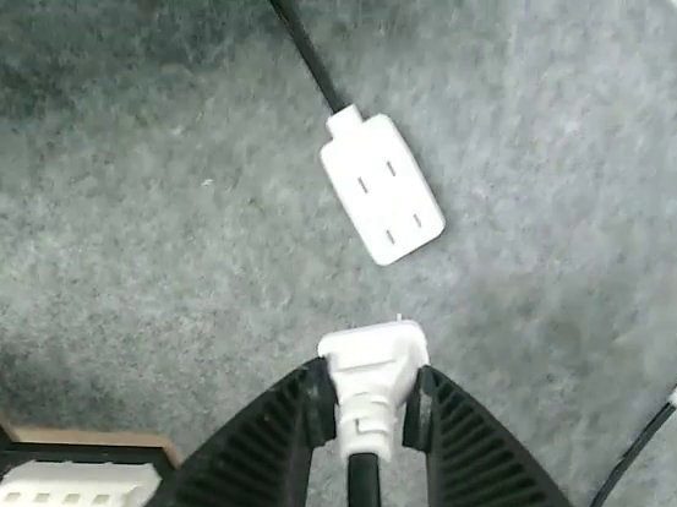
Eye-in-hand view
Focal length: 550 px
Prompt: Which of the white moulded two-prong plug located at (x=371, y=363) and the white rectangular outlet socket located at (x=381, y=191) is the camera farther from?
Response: white rectangular outlet socket

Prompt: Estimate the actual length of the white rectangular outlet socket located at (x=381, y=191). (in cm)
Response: 6.2

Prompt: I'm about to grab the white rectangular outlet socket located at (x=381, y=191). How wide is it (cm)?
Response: 3.2

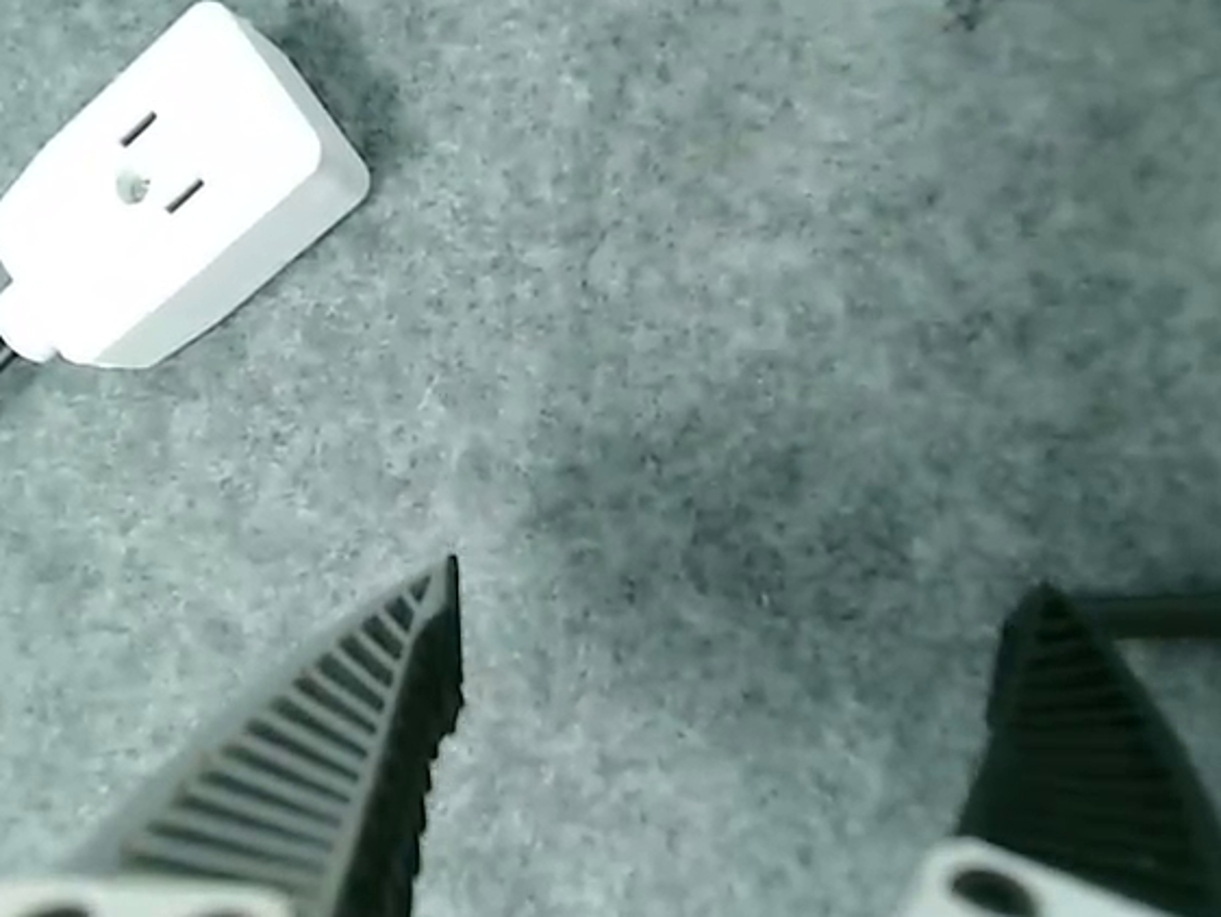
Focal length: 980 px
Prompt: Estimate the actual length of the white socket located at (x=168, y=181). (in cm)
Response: 4.8

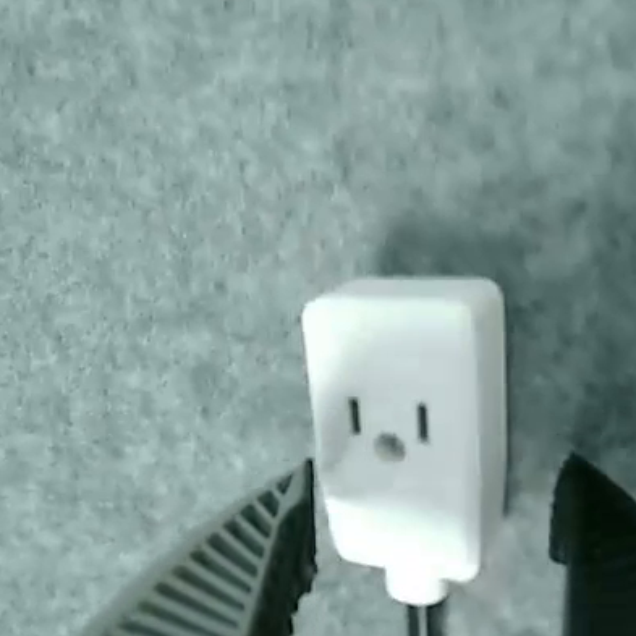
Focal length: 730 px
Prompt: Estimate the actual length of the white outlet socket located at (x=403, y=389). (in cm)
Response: 6.7

